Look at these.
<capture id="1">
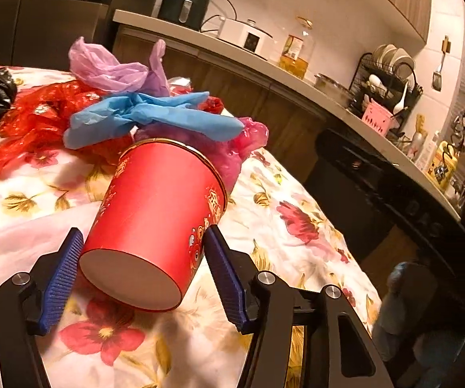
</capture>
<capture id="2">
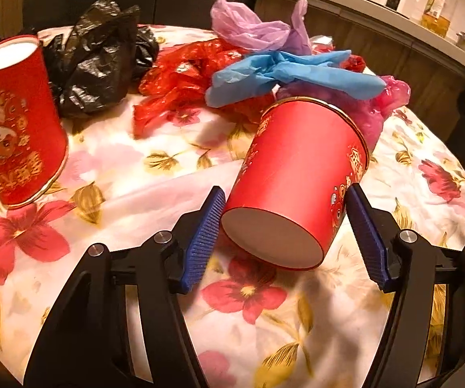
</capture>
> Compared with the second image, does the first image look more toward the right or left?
right
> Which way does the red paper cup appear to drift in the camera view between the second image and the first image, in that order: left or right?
left
